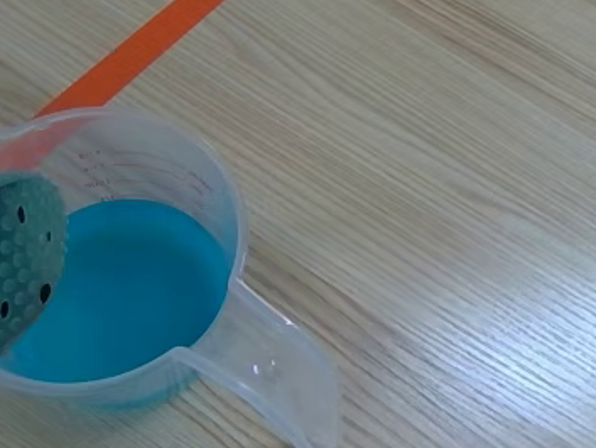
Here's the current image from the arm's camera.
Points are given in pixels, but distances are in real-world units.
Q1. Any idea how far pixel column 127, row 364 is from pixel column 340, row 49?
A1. Roughly 19.4 cm.

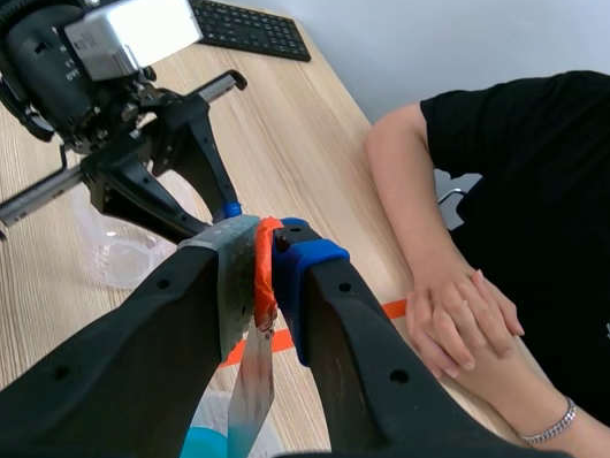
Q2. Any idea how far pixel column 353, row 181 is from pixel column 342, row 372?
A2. Roughly 58.6 cm.

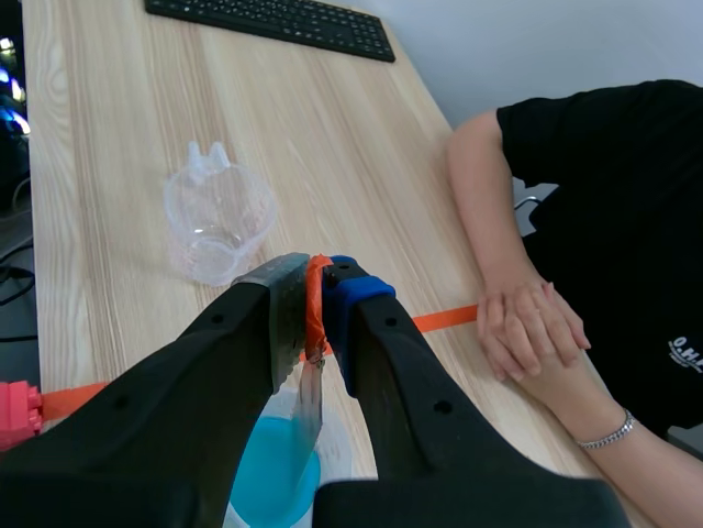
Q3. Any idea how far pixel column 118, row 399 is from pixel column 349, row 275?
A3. Roughly 6.2 cm.

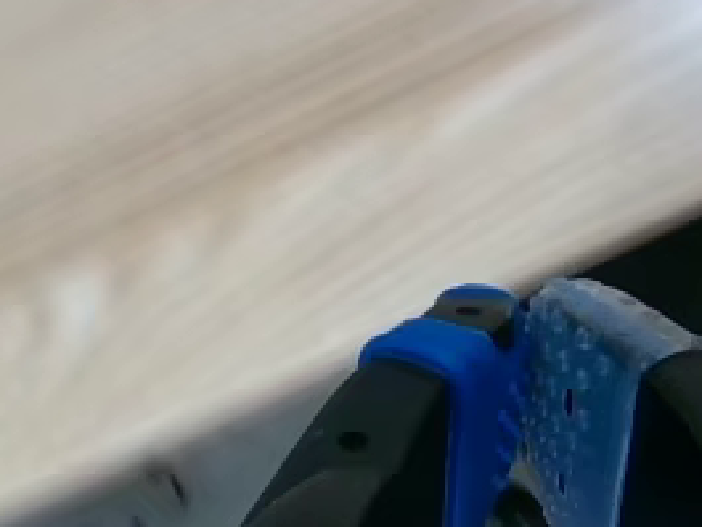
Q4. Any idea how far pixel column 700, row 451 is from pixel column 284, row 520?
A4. Roughly 3.7 cm.

